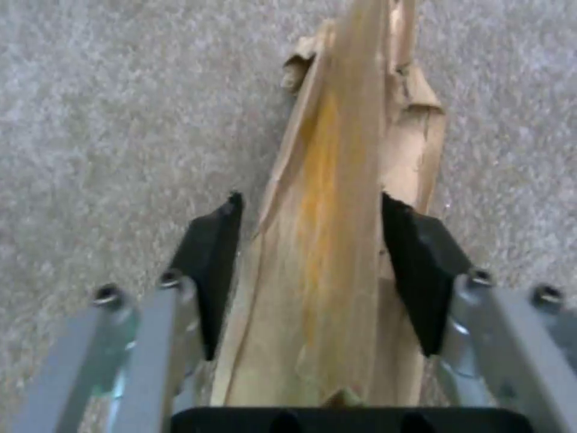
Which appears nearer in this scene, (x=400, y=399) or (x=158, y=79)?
(x=400, y=399)

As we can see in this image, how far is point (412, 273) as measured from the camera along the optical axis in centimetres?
9.9

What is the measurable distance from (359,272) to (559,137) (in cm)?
13.4

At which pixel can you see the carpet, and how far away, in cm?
(108, 109), 16.5 cm

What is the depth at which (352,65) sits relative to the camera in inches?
4.36

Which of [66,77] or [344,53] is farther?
[66,77]

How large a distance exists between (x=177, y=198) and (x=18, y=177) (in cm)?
8.7

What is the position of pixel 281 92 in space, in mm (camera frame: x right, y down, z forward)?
(-4, -52, 164)

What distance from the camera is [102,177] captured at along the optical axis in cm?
15.5

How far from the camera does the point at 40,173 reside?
157 millimetres

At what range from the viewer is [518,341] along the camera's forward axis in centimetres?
6.2

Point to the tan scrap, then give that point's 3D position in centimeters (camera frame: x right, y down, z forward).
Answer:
[336, 240], at (1.8, 0.7, 11.0)

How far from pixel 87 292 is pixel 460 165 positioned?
19.0cm

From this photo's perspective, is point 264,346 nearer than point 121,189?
Yes

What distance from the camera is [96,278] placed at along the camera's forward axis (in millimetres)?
142

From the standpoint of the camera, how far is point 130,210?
5.89 inches

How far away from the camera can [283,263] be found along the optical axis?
12.2 centimetres

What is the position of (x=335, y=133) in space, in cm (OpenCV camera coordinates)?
(1.8, -2.5, 11.4)
